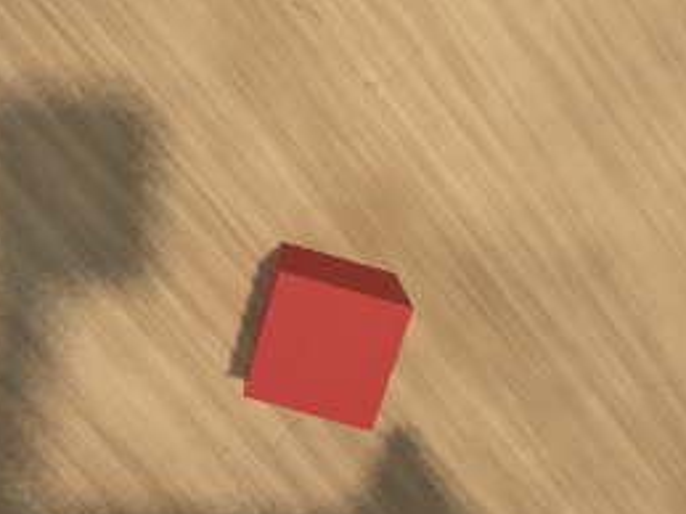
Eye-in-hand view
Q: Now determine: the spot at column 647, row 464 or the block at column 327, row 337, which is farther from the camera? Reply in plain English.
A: The spot at column 647, row 464 is deeper.
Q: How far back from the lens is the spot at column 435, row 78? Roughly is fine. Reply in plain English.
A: About 23 cm from the camera.
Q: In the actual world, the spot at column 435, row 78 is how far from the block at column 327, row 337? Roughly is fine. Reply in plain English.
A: Approximately 9 cm.
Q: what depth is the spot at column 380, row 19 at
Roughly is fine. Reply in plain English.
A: Its depth is about 23 cm.
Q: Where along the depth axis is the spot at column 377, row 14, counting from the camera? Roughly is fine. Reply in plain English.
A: Its depth is about 23 cm.
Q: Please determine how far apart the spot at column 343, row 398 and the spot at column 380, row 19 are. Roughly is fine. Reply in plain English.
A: ~11 cm
